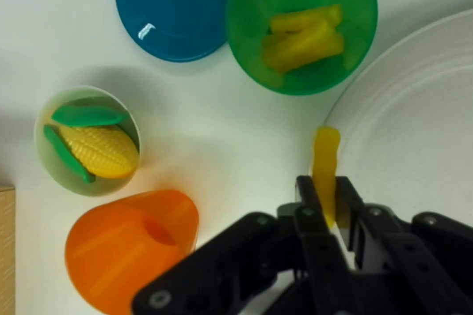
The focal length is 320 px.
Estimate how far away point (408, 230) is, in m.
0.118
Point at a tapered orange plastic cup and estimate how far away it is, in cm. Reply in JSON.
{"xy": [133, 236], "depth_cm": 21.6}
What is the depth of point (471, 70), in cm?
22.6
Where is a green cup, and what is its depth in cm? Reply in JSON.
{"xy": [251, 10], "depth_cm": 19.8}
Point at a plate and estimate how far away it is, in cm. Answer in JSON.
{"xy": [435, 116], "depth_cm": 23.5}
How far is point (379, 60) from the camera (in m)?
0.208
